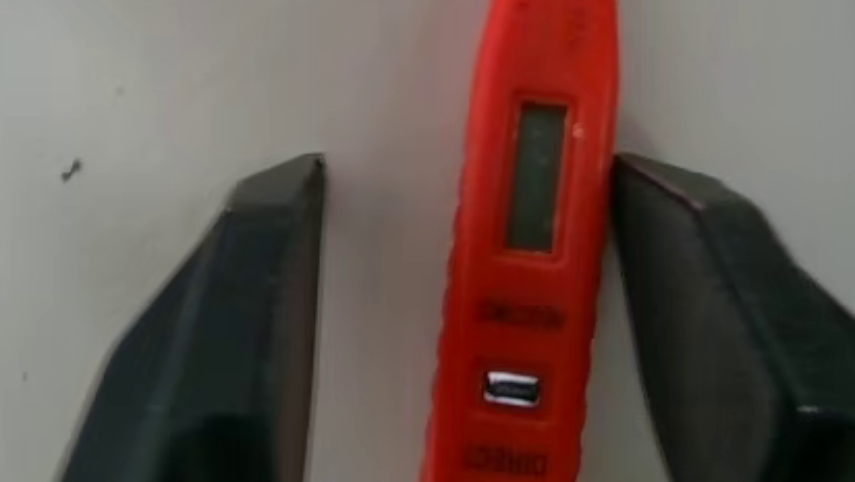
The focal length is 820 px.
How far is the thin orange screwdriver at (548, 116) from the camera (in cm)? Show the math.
Real span ≈ 1.6 cm
Edges: (470, 108), (615, 124)
Span in the image = √((615 - 470)² + (124 - 108)²) = 146 px
Depth = focal length · real span / span in the image = 820 · 1.6 / 146 = 9.0 cm
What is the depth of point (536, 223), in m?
0.09
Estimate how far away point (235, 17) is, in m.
0.10
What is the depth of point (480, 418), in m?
0.09
